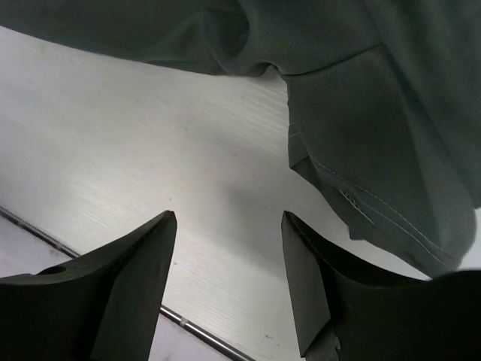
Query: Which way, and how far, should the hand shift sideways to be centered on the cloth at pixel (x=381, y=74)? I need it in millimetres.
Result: right: 74 mm
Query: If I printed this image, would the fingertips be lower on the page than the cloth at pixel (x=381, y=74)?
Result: yes
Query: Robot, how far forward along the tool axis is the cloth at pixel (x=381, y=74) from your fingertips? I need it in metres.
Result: 0.050 m
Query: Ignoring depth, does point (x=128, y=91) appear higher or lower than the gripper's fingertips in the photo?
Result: higher
